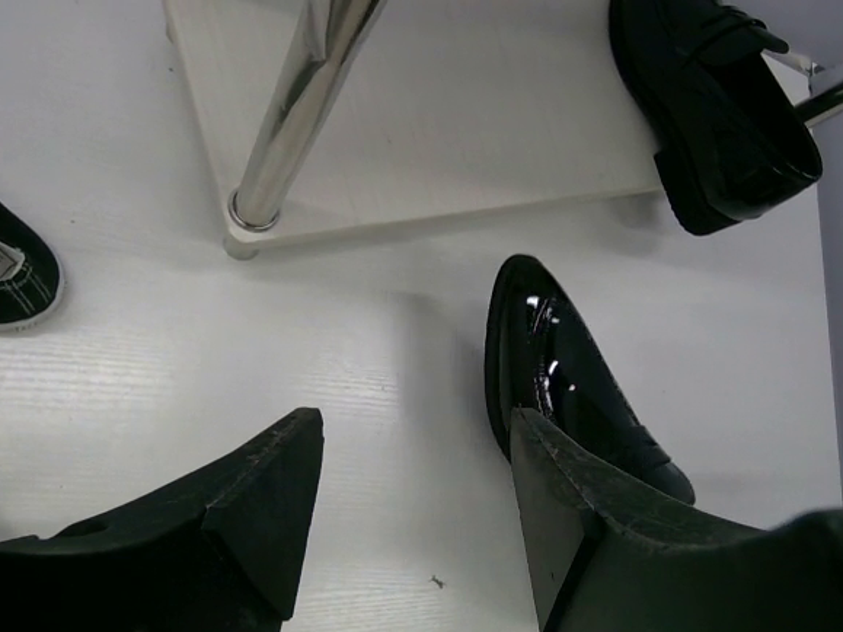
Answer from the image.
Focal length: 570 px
Query: Which side of the image, left or right, is nearer to the black loafer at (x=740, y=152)?
Result: right
Query: On a mirror-reversed display of this view, which side of the sneaker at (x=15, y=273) would the black loafer show up on, left or right?
Result: left
Query: Which half of the picture would contain the sneaker, left or right, after a flip that keeps the left and right edges where they are?
Result: left
Query: If this image were a map with north pointing up, which of the sneaker or the black loafer would lie further north?
Result: the black loafer
Query: Imagine walking toward the camera from a point far beyond both objects along its line of sight. Which would you reach first, the sneaker or the black loafer?
Result: the black loafer
Query: A list sorted from nearest to farthest from the camera puts the black loafer before the sneaker. Is that order correct or wrong?
Result: wrong
